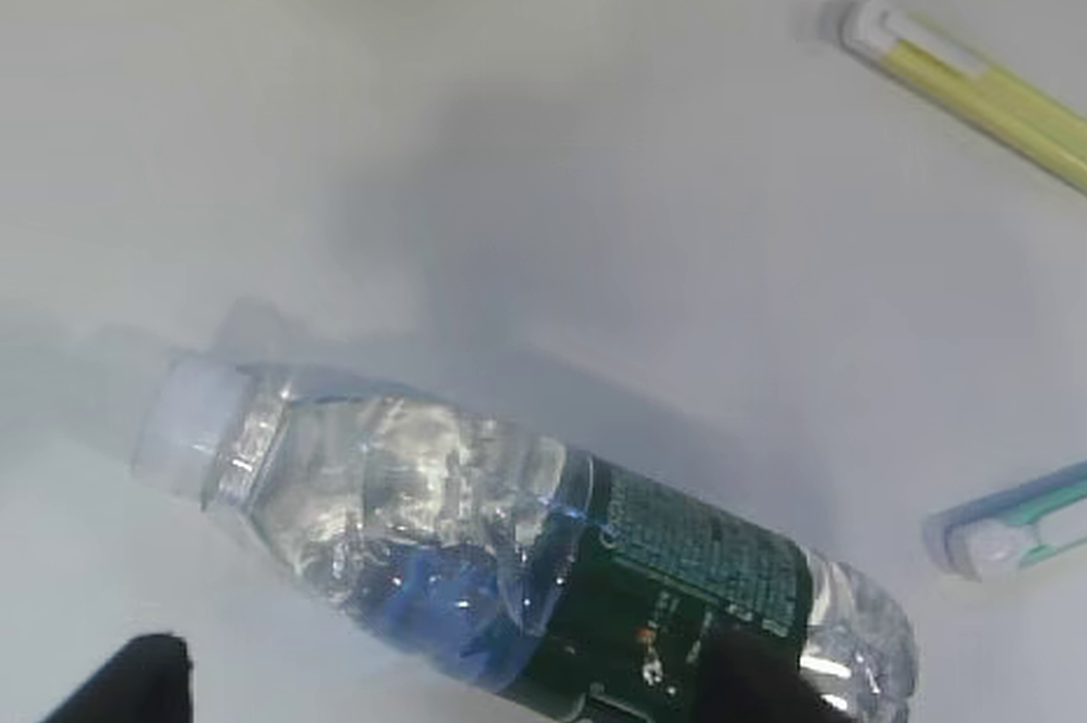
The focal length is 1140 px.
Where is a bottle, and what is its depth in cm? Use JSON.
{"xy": [553, 579], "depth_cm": 24.3}
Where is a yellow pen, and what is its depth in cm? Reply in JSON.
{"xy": [906, 47], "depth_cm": 31.1}
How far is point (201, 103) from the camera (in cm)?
29.8
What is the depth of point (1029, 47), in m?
0.33
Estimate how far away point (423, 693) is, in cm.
29.3
